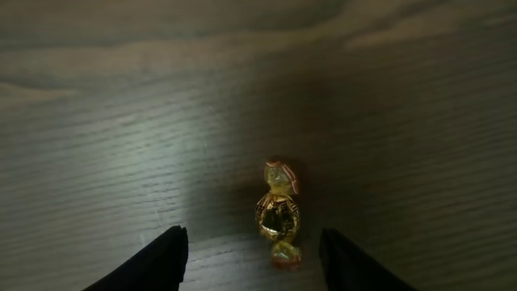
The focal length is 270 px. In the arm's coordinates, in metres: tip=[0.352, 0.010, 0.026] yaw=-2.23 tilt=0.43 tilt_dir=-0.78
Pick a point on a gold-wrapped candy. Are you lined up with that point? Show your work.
Gold-wrapped candy: at (277, 213)
Where the gripper would land: (254, 204)
Gap right in the picture ~ 0.012 m
Gap up in the picture ~ -0.002 m
Picture right, in the arm's axes = (cos(yaw), sin(yaw)) = (cos(-2.23), sin(-2.23)) = (-0.612, -0.790)
Picture up, in the arm's axes = (-sin(yaw), cos(yaw)) = (0.790, -0.612)
Move = gap right * picture right + gap up * picture up = 0.012 * (-0.612, -0.790) + (-0.002) * (0.790, -0.612) = (-0.009, -0.008) m
Target = tip + move = (0.352, 0.010) + (-0.009, -0.008) = (0.343, 0.002) m
Distance to move = sqrt((-0.009)**2 + (-0.008)**2) = 0.012 m
Lined up (within 0.02 m)? 0.012 < 0.02, so yes
